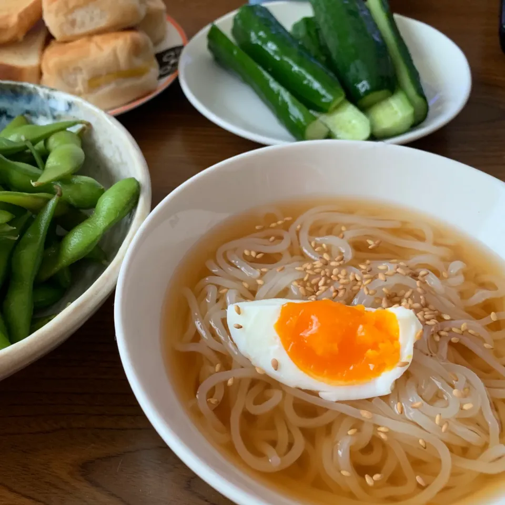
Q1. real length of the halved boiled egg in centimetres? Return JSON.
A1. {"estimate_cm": 6.0}

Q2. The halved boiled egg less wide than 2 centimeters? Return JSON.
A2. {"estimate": false}

